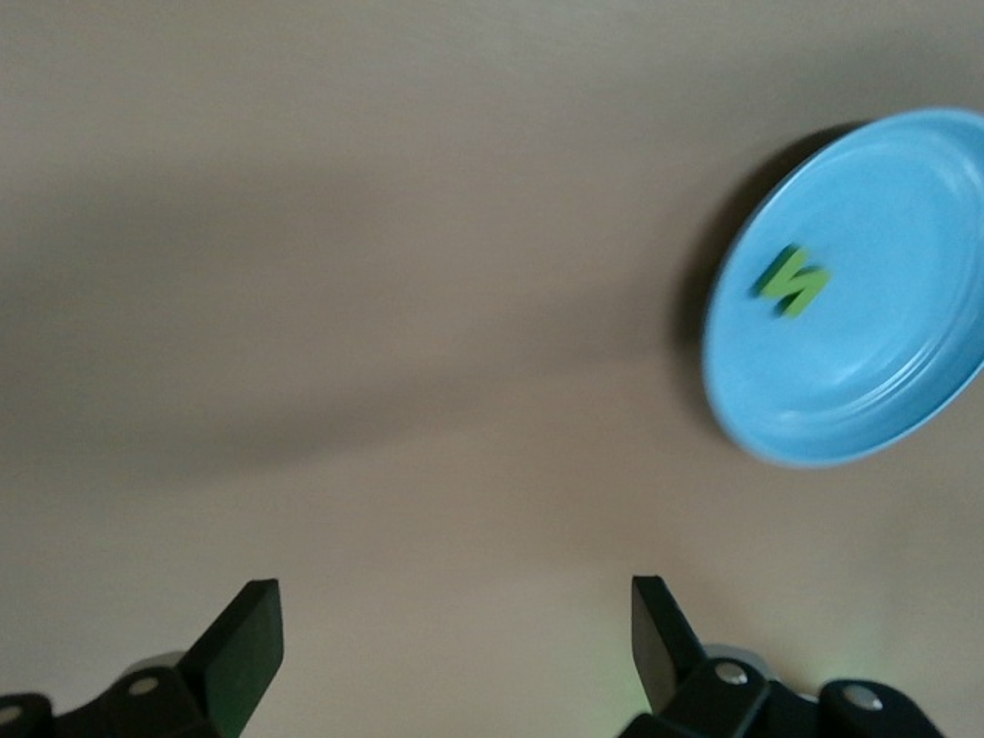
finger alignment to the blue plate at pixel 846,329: 216 millimeters right; 63 millimeters up.
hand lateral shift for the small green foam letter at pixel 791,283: 169 millimeters right.
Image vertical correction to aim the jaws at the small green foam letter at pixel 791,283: Up.
